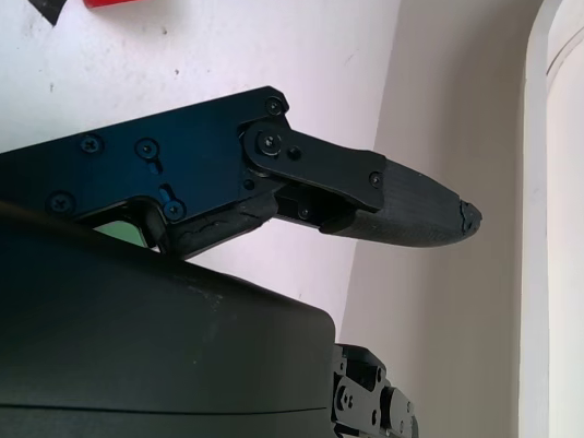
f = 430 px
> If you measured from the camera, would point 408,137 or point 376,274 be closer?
Point 376,274.
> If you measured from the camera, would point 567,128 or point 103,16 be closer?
Point 103,16.
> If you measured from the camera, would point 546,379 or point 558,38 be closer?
Point 546,379.
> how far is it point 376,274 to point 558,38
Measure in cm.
roughly 73.9 centimeters
